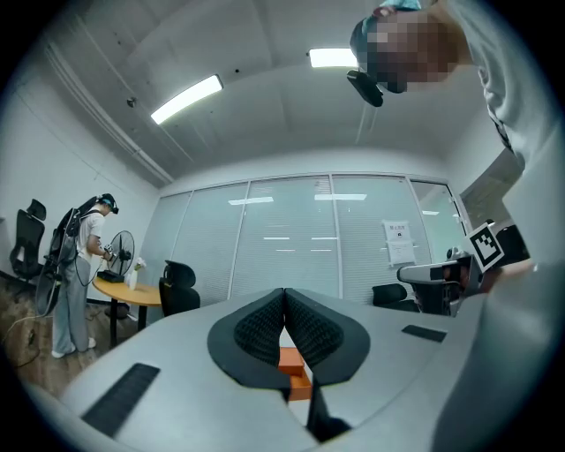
lens-to-pixel (374, 172) distance (cm) = 163
depth reading for pixel (376, 293) (cm) = 99
deeper of pixel (209, 214) and pixel (249, 262) = pixel (209, 214)
pixel (212, 249) vs pixel (342, 244) farther = pixel (212, 249)
pixel (380, 147) distance to camera (cm) = 184
pixel (209, 214) → pixel (376, 293) length (cm) = 229
d(pixel (342, 244), pixel (212, 249)) (cm) = 159
